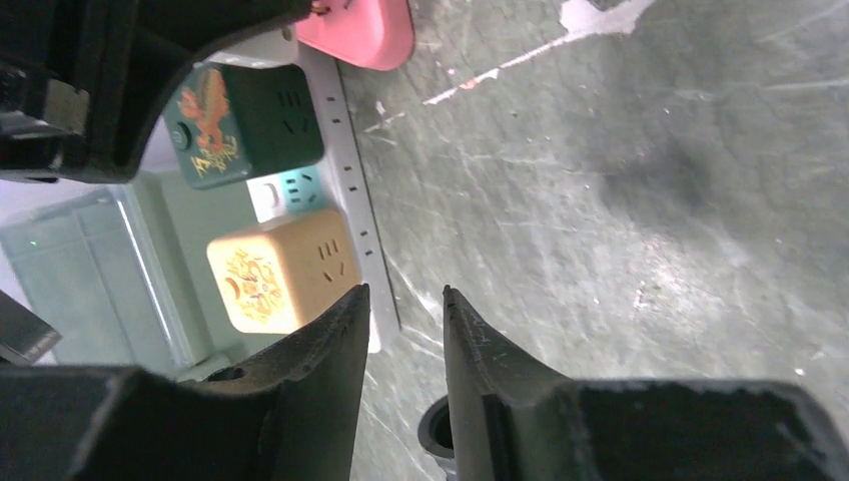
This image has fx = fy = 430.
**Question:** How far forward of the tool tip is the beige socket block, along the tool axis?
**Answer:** About 2.0 inches

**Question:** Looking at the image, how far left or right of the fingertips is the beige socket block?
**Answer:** 2.6 inches to the left

